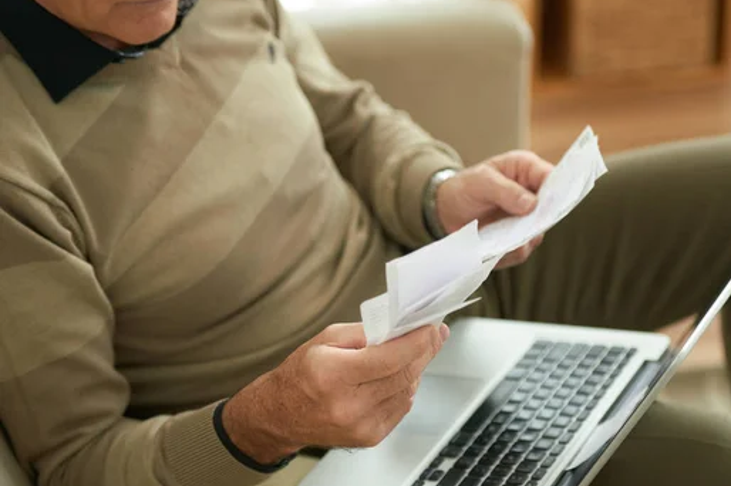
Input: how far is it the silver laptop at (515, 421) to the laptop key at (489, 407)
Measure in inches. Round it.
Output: I'd say 1 inch.
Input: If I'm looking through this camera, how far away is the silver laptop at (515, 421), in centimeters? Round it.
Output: Its depth is about 142 centimeters.
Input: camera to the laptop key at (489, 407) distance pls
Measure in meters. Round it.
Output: Close to 1.44 meters.
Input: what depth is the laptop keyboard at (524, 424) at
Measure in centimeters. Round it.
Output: It's about 141 centimeters away.
